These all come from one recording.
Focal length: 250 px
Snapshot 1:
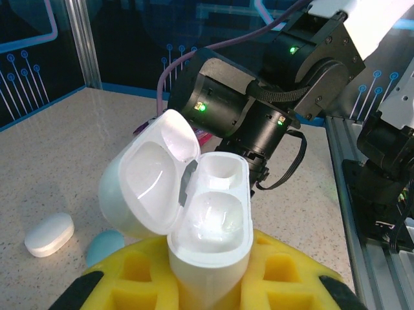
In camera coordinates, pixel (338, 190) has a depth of 448 mm.
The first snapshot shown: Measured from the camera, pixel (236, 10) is 610 mm away.
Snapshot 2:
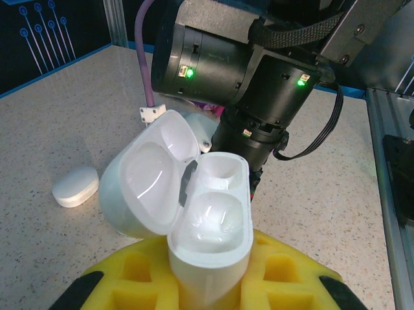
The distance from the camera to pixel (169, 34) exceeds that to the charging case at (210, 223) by 84 mm.
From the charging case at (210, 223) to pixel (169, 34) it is 128 mm.
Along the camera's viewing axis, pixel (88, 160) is 387 mm out.
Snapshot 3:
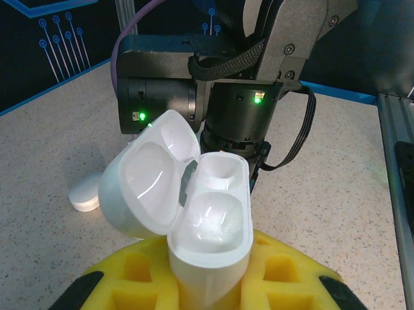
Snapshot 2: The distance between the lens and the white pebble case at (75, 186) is 315 mm.
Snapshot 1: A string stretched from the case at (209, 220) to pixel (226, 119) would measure 167 mm.
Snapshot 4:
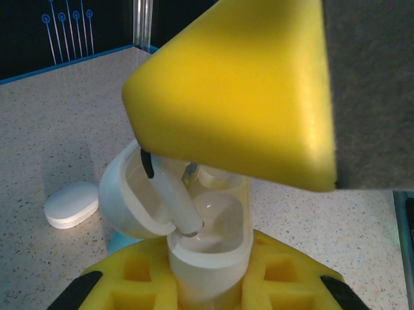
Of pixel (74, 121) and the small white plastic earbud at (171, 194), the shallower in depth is the small white plastic earbud at (171, 194).
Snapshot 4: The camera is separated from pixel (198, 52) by 37 mm.
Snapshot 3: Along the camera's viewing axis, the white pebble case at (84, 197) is 321 mm out.
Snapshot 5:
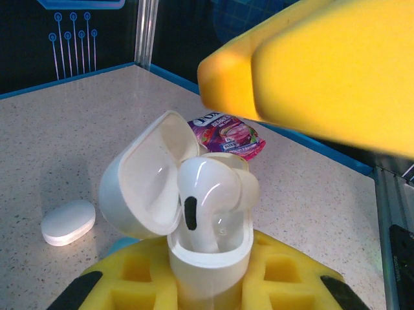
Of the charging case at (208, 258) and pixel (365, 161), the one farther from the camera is pixel (365, 161).
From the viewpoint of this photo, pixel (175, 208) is 63 mm away.
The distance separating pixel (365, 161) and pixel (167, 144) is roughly 689 mm.
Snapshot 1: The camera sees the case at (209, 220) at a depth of 70 mm.
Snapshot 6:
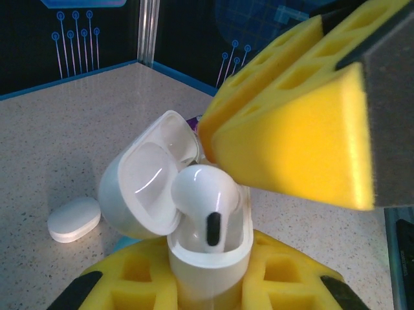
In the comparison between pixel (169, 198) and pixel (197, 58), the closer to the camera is pixel (169, 198).
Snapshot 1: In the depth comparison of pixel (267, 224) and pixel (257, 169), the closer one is pixel (257, 169).
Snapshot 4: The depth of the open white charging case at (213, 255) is 56 mm.
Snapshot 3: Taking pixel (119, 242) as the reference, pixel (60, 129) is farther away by 168 mm.
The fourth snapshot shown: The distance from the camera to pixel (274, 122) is 36 mm.
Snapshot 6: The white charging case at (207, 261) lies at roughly 54 mm from the camera.
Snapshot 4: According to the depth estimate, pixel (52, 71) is 529 mm from the camera.
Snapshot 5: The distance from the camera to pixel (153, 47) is 778 mm.
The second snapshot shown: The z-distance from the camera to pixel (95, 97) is 522 mm.
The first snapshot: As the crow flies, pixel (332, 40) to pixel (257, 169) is 135 mm.
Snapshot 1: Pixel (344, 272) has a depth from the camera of 318 mm.
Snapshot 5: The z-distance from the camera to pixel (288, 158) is 551 mm.
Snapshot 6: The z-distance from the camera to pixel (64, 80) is 591 mm.
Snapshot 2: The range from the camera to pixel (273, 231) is 311 mm.
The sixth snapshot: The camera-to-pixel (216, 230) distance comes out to 55 mm.
